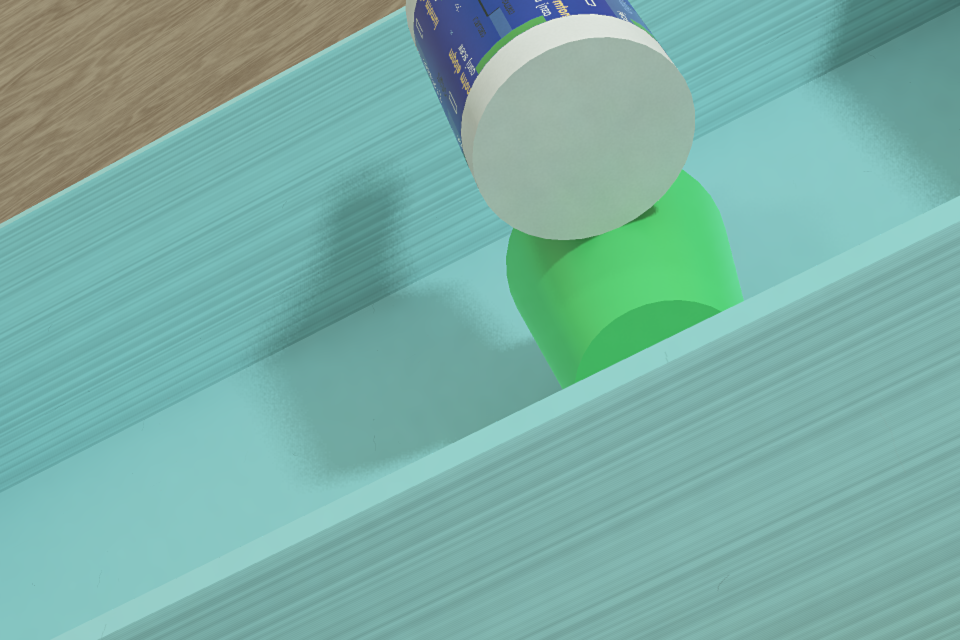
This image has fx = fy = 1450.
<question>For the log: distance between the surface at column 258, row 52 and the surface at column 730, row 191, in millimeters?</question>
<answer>Roughly 3208 millimetres.</answer>
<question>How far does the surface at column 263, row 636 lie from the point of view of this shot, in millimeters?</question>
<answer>That's 301 millimetres.</answer>
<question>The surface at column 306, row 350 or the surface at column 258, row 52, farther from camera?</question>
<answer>The surface at column 258, row 52 is deeper.</answer>
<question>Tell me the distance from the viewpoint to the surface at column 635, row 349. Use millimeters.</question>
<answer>Approximately 421 millimetres.</answer>
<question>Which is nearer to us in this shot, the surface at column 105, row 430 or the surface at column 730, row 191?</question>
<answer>It looks like the surface at column 730, row 191 is nearer.</answer>
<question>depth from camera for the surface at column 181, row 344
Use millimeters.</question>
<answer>About 701 millimetres from the camera.</answer>
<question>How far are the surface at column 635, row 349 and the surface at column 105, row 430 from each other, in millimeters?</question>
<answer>My estimate is 379 millimetres.</answer>
